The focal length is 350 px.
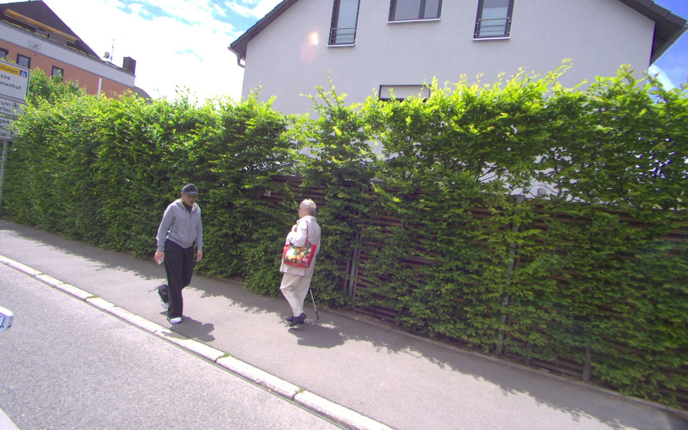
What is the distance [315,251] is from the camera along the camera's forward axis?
4.26m

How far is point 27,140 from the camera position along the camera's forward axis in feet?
31.6

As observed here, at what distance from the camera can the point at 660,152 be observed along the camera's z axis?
3.24m

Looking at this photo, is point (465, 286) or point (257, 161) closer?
point (465, 286)

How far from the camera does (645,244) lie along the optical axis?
11.1ft

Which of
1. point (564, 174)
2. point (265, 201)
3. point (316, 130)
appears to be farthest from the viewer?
point (265, 201)

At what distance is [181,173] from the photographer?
673 centimetres

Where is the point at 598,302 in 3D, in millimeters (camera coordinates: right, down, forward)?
(2575, 766, 3599)

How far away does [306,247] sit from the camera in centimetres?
428

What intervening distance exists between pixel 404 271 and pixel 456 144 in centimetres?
169

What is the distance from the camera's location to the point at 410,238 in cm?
456

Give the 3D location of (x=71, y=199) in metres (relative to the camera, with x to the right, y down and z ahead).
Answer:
(-6.63, -0.59, 8.57)

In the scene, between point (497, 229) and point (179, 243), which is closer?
point (497, 229)

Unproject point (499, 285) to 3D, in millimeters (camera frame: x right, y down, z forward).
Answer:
(1841, 705, 4239)

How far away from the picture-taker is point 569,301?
12.4ft

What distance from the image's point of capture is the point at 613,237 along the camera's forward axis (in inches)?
139

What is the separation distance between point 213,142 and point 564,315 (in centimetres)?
570

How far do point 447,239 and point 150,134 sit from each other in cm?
548

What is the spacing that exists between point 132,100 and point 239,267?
15.1ft

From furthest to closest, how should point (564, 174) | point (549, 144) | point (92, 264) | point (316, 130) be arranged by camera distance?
point (92, 264)
point (316, 130)
point (564, 174)
point (549, 144)

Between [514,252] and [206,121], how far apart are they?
5544mm

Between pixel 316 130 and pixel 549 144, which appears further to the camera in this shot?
pixel 316 130

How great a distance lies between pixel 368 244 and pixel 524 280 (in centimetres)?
212
